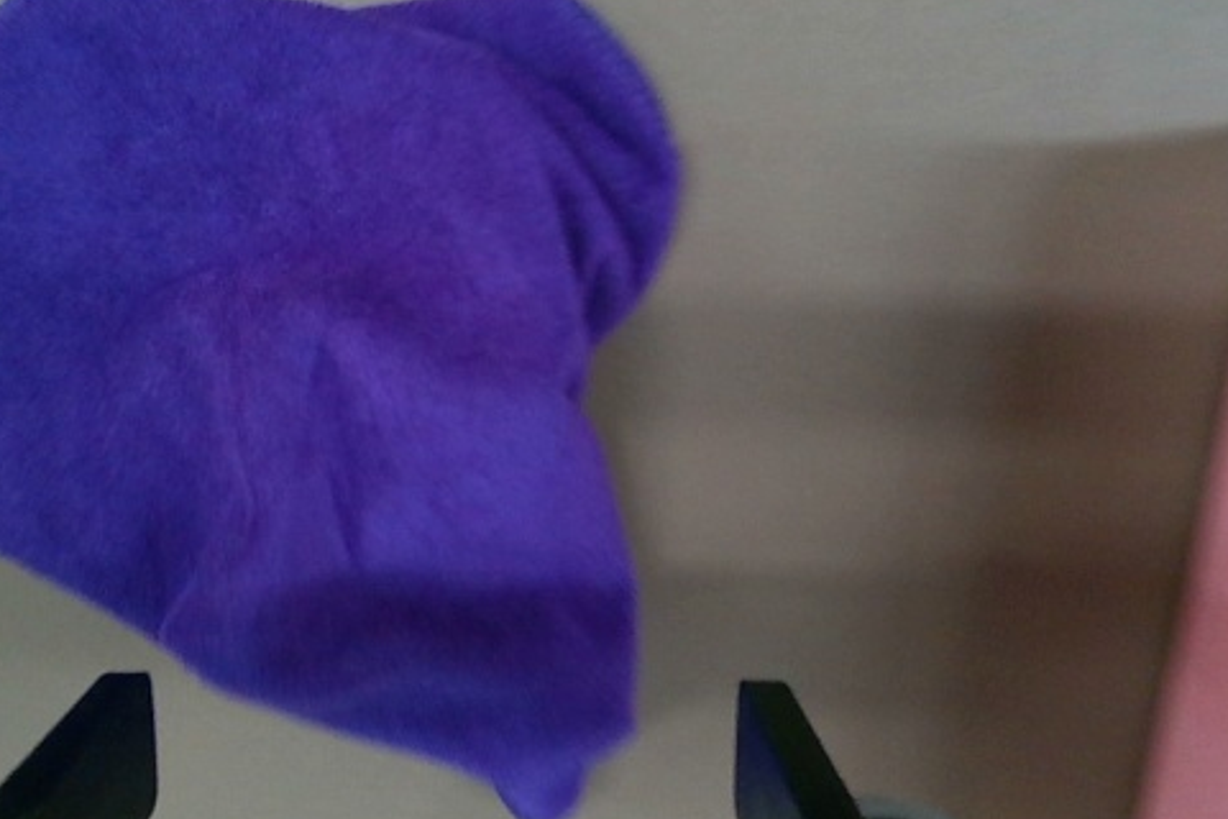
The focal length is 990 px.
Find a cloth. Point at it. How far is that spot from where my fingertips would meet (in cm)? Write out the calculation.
Where the fingertips would meet: pixel (455, 699), depth ≈ 16.4 cm
Cloth: pixel (272, 272), depth ≈ 22.8 cm
Forward = object depth - fingertip depth = 22.8 - 16.4 = 6.4 cm
Right of the fingertips ≈ -4.6 cm
Down from the fingertips ≈ -7.5 cm
Total distance = √(forward² + right² + down²) = √(6.4² + (-4.6)² + (-7.5)²) = 10.9 cm
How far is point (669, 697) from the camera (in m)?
0.26
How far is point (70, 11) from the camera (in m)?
0.23
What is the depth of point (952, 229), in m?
0.24
